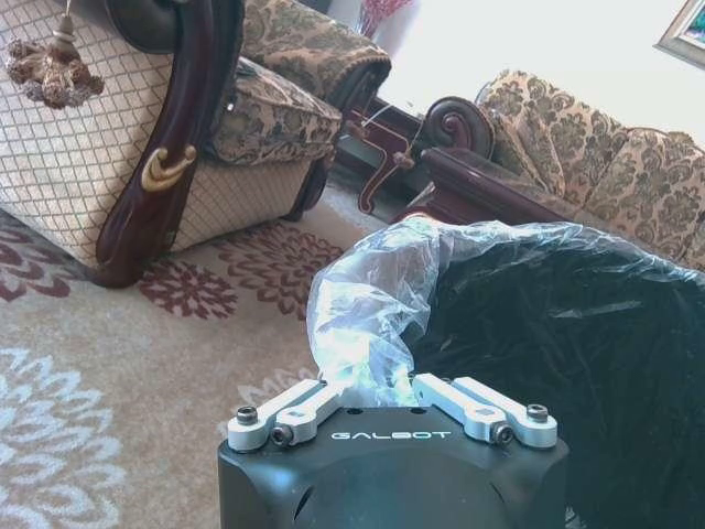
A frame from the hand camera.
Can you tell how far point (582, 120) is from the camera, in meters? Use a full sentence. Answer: Point (582, 120) appears at a camera distance of 2.189 meters.
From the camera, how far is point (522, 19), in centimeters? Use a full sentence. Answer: Point (522, 19) has a depth from the camera of 239.0 centimeters.
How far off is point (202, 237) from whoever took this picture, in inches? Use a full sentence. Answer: Point (202, 237) has a depth from the camera of 41.3 inches.
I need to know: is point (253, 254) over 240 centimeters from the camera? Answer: No.
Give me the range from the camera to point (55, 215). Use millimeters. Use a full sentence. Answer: Seen from the camera, point (55, 215) lies at a depth of 751 millimeters.
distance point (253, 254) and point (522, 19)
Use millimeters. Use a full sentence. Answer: In the real scene, point (253, 254) and point (522, 19) are separated by 2154 millimeters, point to point.
